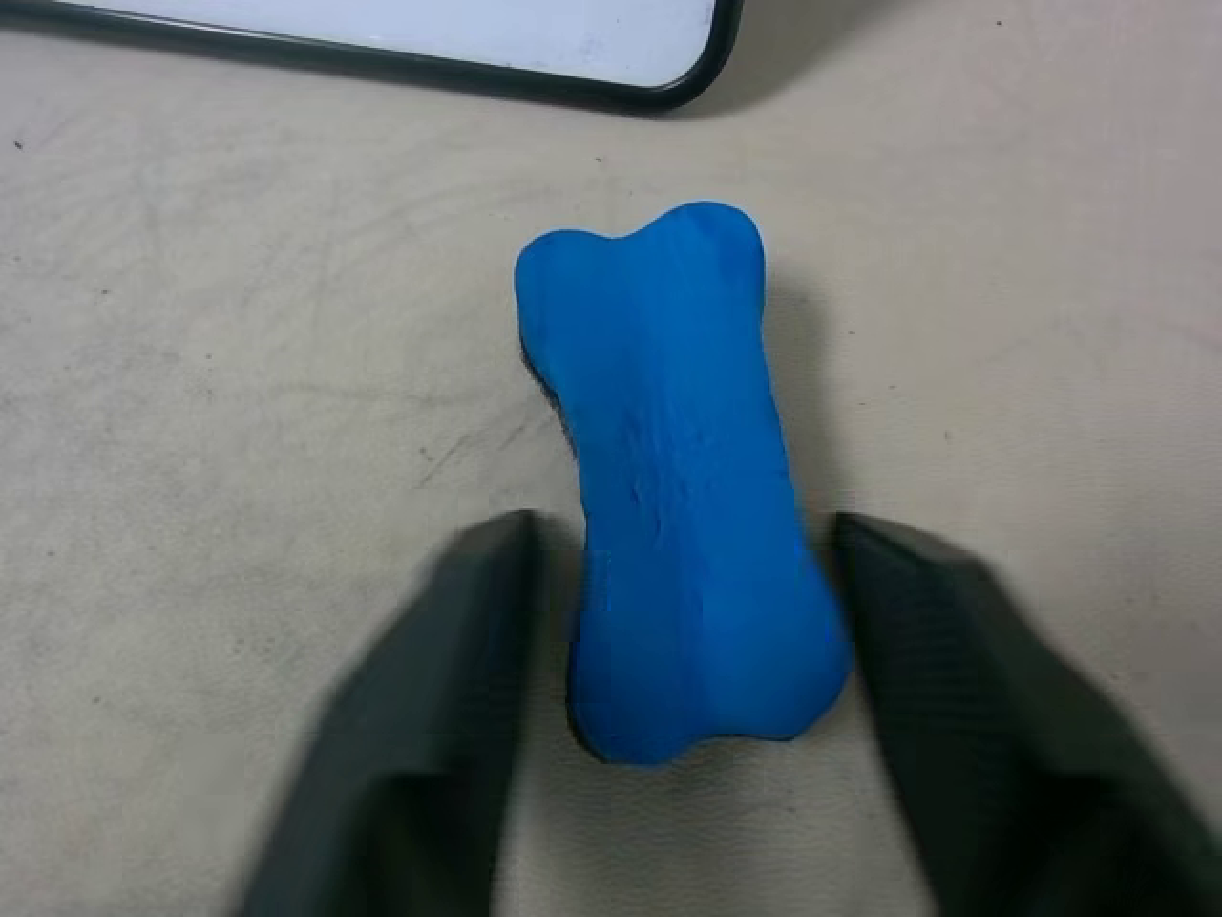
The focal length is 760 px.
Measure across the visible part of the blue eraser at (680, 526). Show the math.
Physical span ≈ 6.8 cm
Opposite edges: (625, 238), (720, 733)
Apparent span = √((720 - 625)² + (733 - 238)²) = 504 px
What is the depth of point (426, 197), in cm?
13.0
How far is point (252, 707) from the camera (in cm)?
10.2
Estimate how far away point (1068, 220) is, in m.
0.13
